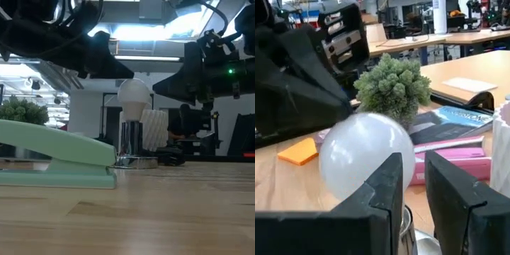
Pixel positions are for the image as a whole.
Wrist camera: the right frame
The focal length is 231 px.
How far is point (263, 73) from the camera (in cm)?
14.9
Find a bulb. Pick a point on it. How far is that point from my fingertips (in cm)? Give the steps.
Where the fingertips would meet: at (414, 165), depth ≈ 10.9 cm
Bulb: at (365, 155), depth ≈ 12.3 cm
Forward = object depth − fingertip depth = 12.3 − 10.9 = 1.4 cm
Right of the fingertips ≈ -2.4 cm
Down from the fingertips ≈ -0.3 cm
Total distance = √(forward² + right² + down²) = √(1.4² + (-2.4)² + (-0.3)²) = 2.8 cm
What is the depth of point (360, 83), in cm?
43.4
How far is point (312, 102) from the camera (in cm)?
14.0
